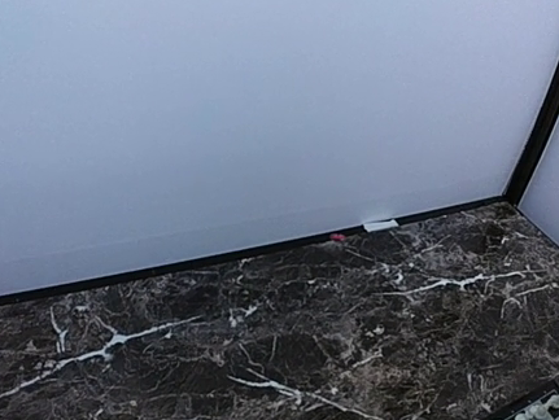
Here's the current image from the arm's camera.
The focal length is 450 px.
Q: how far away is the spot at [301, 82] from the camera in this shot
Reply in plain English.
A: The distance between the lens and the spot at [301, 82] is 523 mm.
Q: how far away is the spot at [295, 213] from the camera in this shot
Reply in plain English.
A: The distance between the lens and the spot at [295, 213] is 647 mm.
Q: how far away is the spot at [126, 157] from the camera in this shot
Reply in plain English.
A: The distance between the lens and the spot at [126, 157] is 484 mm.
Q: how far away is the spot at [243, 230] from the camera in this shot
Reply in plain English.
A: The distance between the lens and the spot at [243, 230] is 624 mm.
